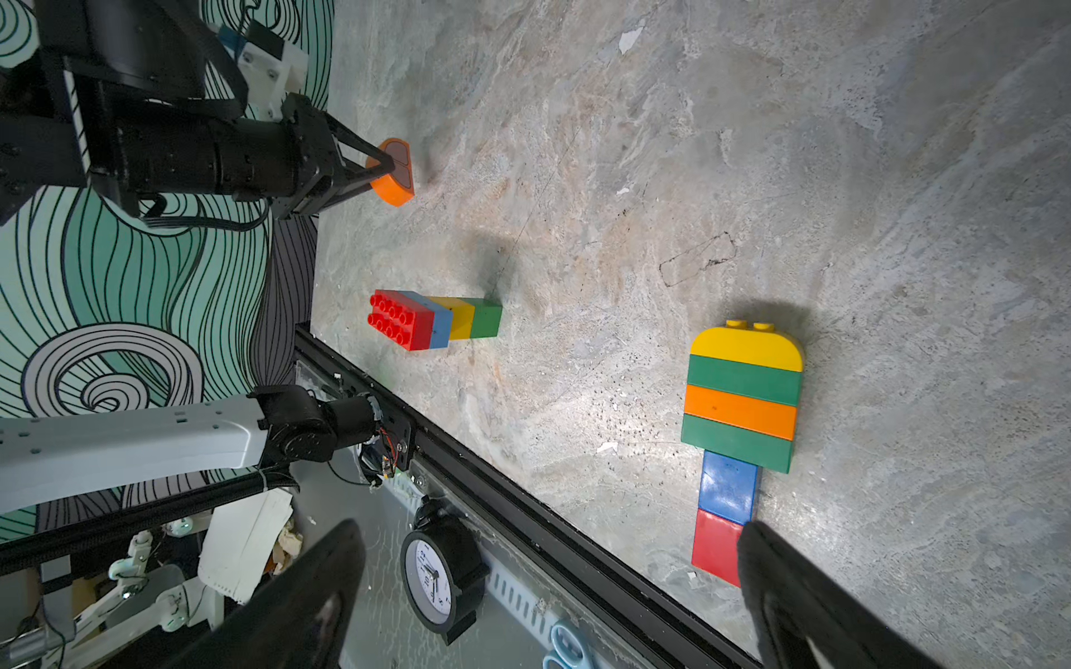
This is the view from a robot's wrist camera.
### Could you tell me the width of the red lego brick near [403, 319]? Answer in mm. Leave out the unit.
35

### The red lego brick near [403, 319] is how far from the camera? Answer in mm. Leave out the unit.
305

